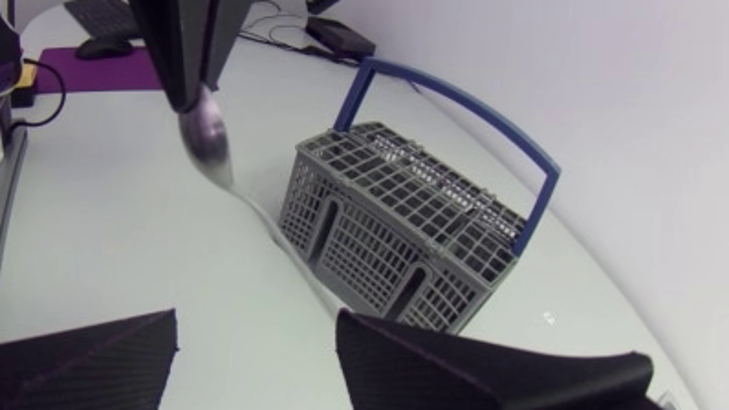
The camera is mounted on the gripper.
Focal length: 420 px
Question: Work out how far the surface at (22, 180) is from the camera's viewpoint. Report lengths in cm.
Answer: 36.4 cm

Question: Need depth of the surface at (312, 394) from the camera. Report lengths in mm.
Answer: 315 mm

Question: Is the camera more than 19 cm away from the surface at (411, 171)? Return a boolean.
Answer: true

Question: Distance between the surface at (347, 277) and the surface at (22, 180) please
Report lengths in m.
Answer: 0.390 m

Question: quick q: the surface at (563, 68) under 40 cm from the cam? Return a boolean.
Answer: false

